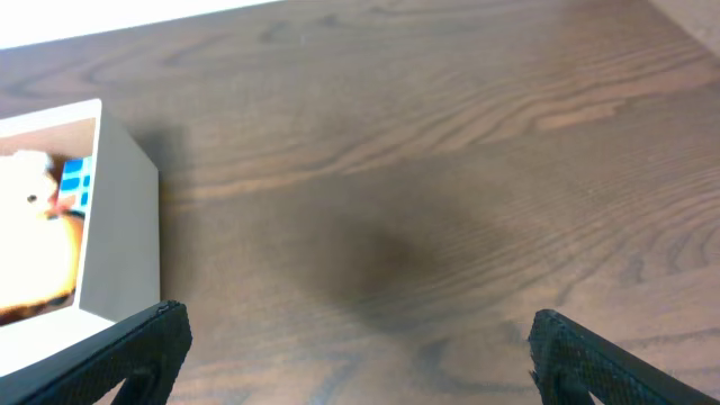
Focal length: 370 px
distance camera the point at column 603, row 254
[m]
Approx. 0.326 meters
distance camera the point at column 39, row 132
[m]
Approx. 0.310 meters
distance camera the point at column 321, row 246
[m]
Approx. 0.341 meters
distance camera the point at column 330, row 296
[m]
Approx. 0.316 meters
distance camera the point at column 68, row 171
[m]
Approx. 0.323 meters
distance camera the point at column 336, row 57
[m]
Approx. 0.481 meters
